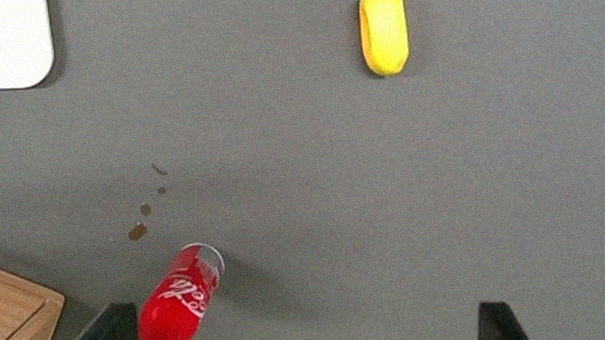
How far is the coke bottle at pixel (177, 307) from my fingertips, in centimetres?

~38.6 cm

